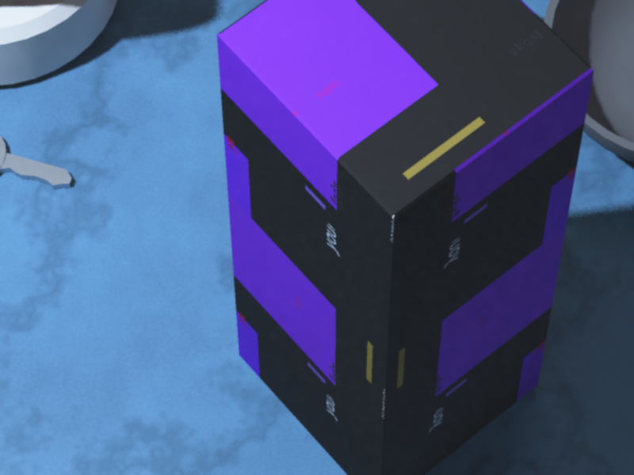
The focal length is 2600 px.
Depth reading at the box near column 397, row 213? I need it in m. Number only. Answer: 0.670
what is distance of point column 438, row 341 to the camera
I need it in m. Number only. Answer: 0.767
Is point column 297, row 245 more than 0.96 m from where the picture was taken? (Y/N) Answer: N
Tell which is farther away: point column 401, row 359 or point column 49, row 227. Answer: point column 49, row 227
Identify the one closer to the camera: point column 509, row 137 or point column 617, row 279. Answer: point column 509, row 137
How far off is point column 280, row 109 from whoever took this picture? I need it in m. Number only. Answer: 0.690
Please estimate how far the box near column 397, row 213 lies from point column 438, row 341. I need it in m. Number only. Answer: 0.105
